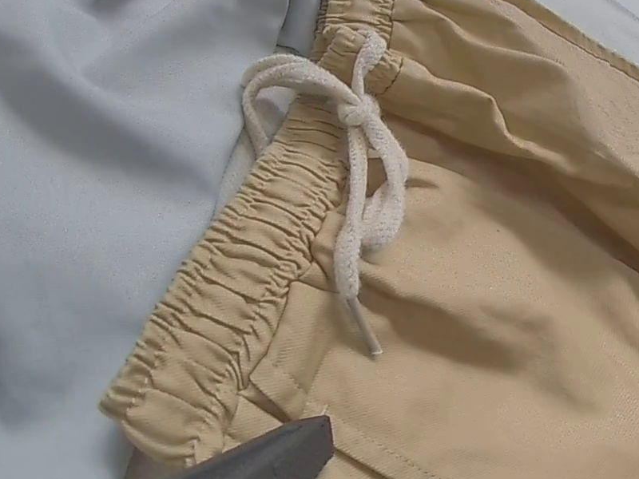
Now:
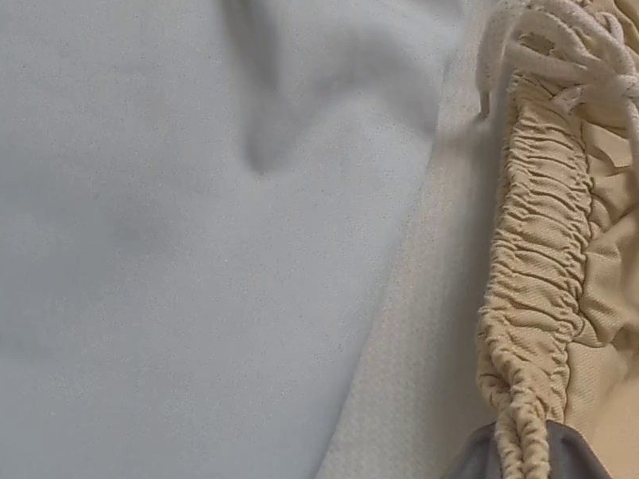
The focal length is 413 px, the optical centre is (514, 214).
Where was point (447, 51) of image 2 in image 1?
[182, 242]
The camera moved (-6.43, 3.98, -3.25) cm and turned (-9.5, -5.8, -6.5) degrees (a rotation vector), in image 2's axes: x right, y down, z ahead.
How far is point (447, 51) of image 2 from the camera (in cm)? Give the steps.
Same point in image 1: (182, 242)
Lens distortion: too large to triangulate
Depth ≈ 14.6 cm
